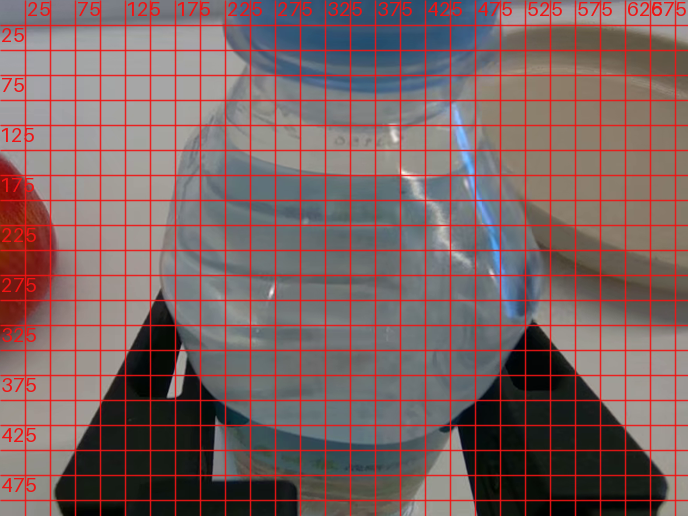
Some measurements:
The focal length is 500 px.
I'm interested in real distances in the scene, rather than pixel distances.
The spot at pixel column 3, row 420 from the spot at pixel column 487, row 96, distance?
33.3 centimeters.
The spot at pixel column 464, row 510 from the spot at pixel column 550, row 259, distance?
14.0 centimeters.
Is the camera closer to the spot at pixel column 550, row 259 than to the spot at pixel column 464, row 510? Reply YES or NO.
NO.
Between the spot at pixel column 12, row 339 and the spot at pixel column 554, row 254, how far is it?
26.8 centimeters.
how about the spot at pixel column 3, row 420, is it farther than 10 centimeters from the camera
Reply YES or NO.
YES.
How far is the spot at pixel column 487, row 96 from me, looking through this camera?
35.0 centimeters.
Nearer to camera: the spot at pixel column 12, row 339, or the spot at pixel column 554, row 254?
The spot at pixel column 12, row 339.
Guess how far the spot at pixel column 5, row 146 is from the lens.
28.4 centimeters.
